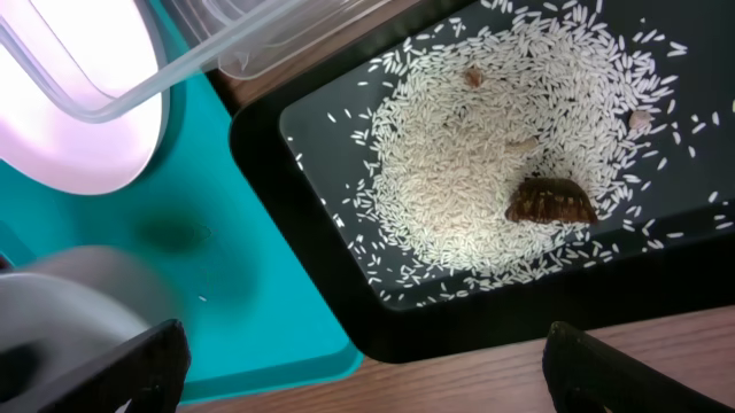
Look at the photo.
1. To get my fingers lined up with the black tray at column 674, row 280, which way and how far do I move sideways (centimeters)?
right 16.9 cm
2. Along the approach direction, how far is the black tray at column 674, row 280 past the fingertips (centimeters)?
9.6 cm
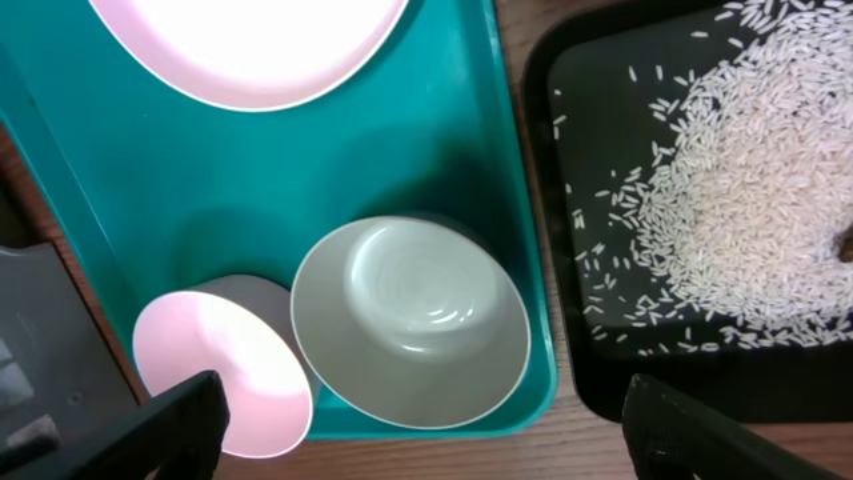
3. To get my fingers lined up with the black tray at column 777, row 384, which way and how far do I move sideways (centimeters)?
right 18.3 cm
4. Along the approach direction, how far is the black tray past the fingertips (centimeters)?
10.0 cm
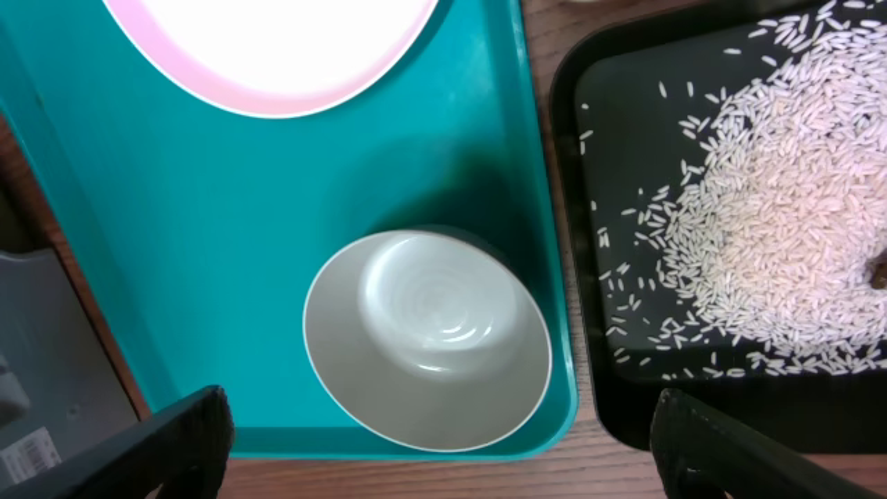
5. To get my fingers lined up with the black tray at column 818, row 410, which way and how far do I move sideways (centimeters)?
right 18.8 cm
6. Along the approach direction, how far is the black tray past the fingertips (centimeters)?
9.8 cm
